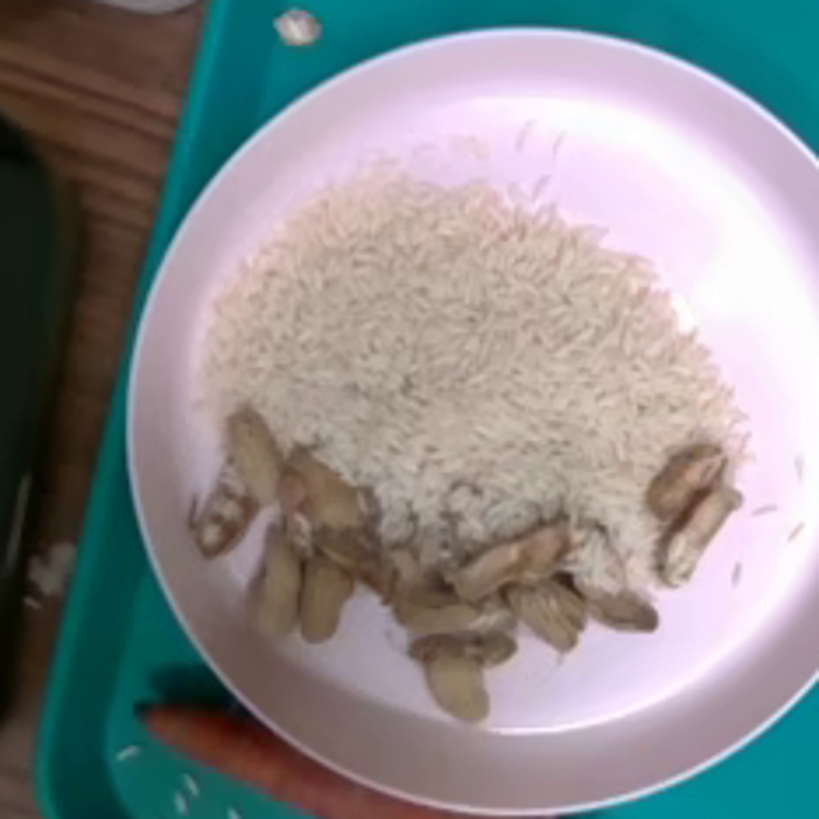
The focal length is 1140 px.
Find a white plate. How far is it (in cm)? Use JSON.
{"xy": [519, 103], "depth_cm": 26.6}
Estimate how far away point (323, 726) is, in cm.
28.8
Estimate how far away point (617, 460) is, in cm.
28.1
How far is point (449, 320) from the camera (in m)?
0.275
